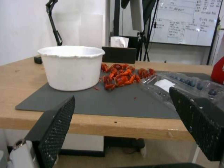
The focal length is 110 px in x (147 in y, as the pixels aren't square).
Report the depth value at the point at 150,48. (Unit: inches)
109.9 in.
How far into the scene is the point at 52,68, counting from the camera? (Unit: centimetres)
34.3 cm.
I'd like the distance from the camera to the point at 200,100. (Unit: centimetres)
8.5 cm.
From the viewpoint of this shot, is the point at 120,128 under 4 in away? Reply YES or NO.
NO.
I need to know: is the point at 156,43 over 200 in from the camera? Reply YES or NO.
NO.
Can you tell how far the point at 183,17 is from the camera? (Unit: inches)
93.9 in.
